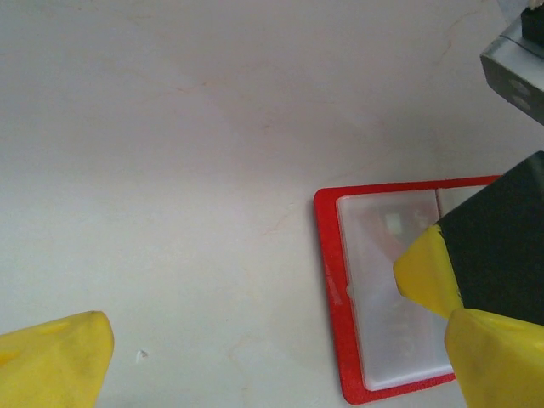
What's the camera depth reading for the frosted pocket seen at x=387, y=322?
Answer:
6.9 inches
Does the frosted pocket seen at x=387, y=322 appear on the left or right relative to the tool tip?
Answer:
Right
